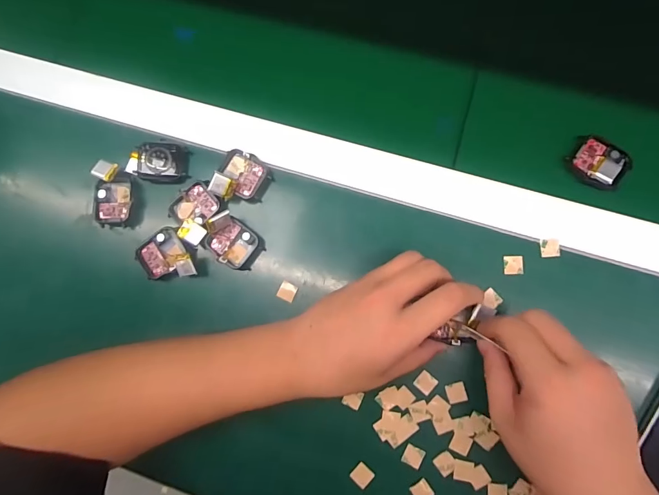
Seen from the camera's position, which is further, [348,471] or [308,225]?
[308,225]

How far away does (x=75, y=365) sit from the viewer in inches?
11.17

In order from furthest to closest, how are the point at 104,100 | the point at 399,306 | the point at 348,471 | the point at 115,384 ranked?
the point at 104,100 > the point at 348,471 > the point at 115,384 > the point at 399,306

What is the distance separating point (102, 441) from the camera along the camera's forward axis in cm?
26.7

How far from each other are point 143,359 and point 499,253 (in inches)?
18.10

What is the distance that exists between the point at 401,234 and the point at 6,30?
20.62 inches

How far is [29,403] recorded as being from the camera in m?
0.263

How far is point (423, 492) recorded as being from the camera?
30.4 centimetres

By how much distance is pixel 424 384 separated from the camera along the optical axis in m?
0.311

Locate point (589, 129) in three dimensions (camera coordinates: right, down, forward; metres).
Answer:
(0.309, -0.141, 0.438)

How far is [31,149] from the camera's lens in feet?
1.574

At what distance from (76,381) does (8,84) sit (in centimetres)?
33.1

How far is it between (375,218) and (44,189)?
1.543 feet

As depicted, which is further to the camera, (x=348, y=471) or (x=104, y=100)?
(x=104, y=100)

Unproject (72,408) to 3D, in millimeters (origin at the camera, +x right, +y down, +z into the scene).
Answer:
(-187, 117, 268)

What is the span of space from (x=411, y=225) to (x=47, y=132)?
0.517m

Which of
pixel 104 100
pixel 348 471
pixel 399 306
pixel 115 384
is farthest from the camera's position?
pixel 104 100

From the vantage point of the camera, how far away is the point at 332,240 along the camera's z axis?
0.537 m

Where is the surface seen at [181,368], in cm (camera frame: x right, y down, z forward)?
(-11.5, 9.4, 28.8)

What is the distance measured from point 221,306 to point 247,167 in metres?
0.129

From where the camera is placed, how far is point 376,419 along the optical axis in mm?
313

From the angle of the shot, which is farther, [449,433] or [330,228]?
[330,228]

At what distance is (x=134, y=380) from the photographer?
0.931 ft
